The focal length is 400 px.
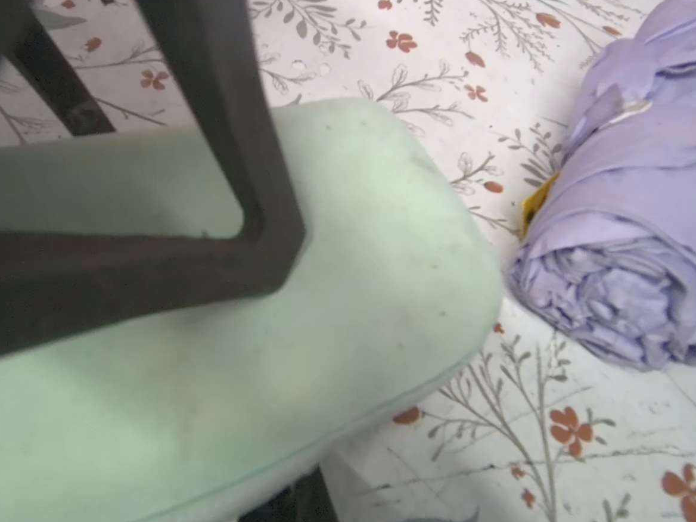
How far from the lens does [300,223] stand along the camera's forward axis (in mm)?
80

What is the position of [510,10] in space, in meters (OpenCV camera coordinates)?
(0.094, -0.139, 0.255)

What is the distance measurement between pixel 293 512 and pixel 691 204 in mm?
124

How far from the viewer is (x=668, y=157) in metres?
0.129

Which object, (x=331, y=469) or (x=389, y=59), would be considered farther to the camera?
(x=389, y=59)

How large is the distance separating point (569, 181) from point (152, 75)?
158mm

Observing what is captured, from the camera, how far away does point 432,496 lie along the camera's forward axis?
0.109 metres

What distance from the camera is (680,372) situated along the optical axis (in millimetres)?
152

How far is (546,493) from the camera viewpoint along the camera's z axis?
0.390ft

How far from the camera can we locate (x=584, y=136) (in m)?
0.159

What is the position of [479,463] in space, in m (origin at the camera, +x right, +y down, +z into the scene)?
(0.035, 0.052, 0.117)

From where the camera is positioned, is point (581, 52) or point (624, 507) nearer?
point (624, 507)

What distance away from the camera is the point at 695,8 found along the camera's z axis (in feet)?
0.588

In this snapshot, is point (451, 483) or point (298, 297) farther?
point (451, 483)

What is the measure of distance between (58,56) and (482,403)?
0.477 ft

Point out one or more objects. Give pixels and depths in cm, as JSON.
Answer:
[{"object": "lilac umbrella", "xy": [673, 205], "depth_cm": 11.9}]

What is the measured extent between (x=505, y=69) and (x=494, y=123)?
0.145 ft

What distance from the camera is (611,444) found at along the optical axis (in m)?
0.132
